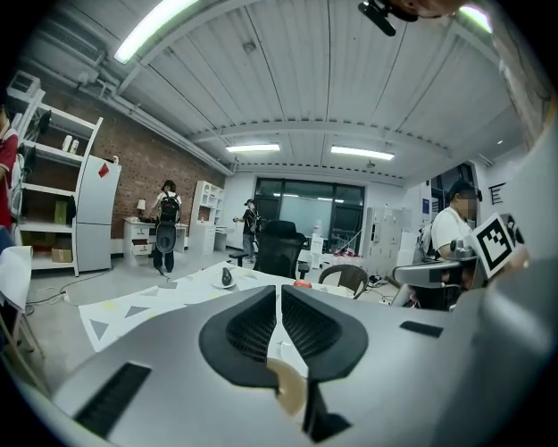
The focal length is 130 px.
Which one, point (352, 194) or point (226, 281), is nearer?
point (226, 281)

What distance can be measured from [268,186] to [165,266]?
3745 mm

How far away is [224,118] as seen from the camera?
6.932 ft

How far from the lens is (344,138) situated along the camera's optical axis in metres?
2.319

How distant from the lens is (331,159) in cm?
327.8

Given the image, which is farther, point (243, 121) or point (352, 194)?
point (352, 194)

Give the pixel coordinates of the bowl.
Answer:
[288, 385]

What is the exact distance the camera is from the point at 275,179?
14.894ft

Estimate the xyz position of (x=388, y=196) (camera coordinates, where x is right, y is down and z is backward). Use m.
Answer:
(3.407, -0.828, -3.471)

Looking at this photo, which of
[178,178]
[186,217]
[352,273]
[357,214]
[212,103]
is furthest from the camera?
[357,214]

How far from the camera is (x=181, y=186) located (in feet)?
9.316

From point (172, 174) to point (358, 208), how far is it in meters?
5.223

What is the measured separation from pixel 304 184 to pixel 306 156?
1091 millimetres

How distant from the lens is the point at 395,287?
234.5 centimetres

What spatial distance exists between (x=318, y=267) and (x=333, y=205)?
2.004m

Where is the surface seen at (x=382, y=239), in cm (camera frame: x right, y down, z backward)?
(273.3, 42.5, -305.4)

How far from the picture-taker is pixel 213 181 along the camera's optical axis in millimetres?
3949

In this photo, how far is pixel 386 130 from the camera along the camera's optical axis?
5.667ft
